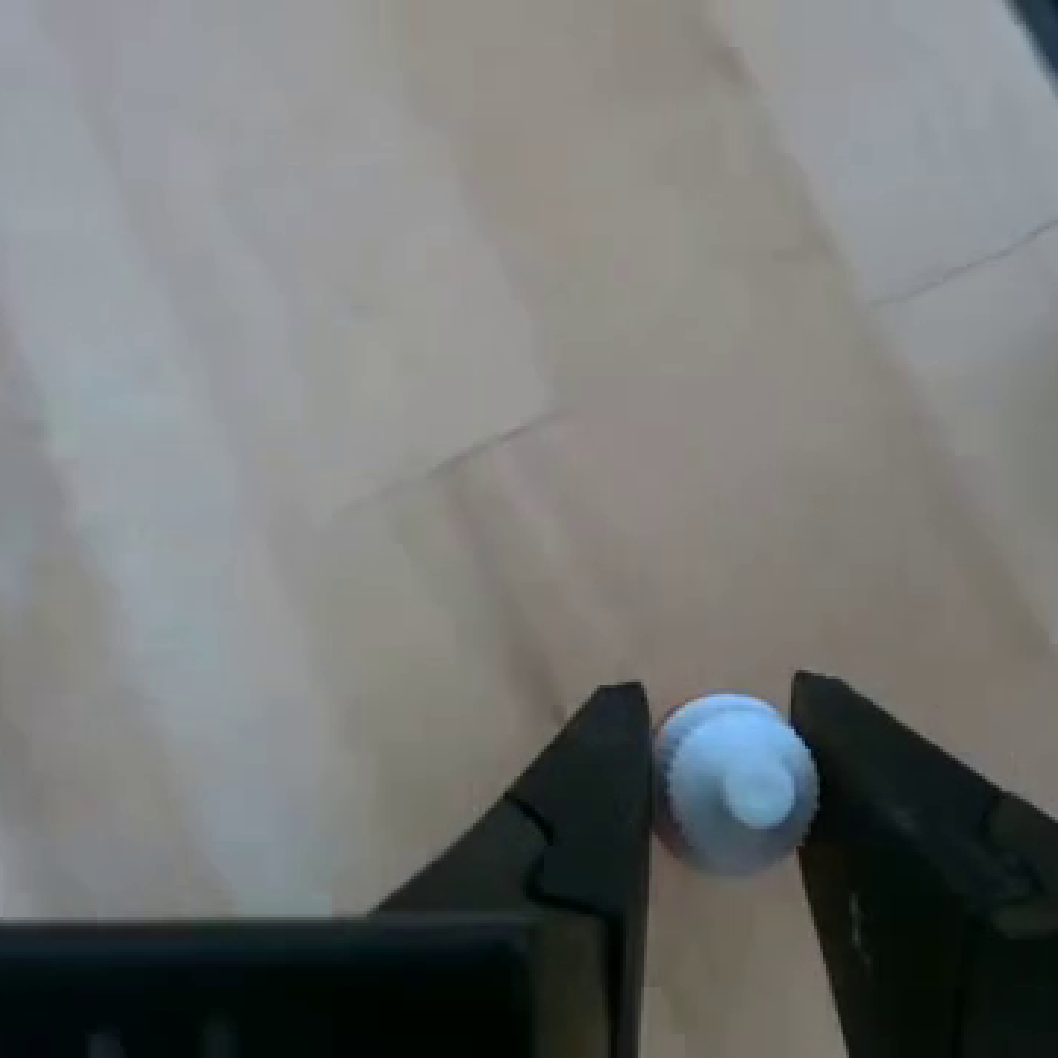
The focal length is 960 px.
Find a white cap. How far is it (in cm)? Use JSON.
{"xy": [724, 780], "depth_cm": 8.8}
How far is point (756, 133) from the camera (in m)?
0.14
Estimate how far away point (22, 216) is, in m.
0.14
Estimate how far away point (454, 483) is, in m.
0.13
